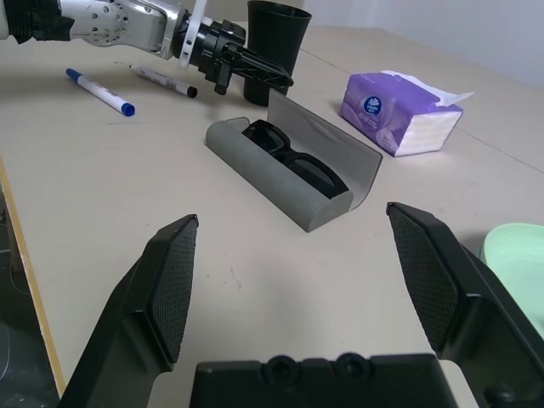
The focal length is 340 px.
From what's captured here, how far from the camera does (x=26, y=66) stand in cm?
41.9

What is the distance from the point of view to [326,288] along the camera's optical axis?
0.240 meters

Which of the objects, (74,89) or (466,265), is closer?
(466,265)

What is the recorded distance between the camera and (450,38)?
1.003m

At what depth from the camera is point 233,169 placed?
0.337 m

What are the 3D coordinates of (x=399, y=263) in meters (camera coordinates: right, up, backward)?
(0.108, -0.050, -0.273)

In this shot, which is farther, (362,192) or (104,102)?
(104,102)

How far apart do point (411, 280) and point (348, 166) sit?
0.815 ft

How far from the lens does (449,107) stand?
0.414 metres

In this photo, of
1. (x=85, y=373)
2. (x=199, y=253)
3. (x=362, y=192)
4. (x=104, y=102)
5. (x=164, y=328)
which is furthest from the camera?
(x=104, y=102)

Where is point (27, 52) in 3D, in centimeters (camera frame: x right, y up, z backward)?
(-33.0, 20.7, -45.3)

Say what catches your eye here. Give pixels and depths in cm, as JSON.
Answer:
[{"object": "sunglasses", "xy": [293, 160], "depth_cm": 31.7}, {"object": "black-capped marker", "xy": [163, 80], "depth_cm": 45.2}]

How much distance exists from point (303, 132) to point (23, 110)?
296 millimetres

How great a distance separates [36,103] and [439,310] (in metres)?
0.426

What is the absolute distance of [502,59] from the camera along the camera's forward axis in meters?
0.916

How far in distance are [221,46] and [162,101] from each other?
4.50 inches

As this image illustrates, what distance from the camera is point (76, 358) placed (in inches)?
6.76

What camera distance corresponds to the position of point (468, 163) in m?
0.447
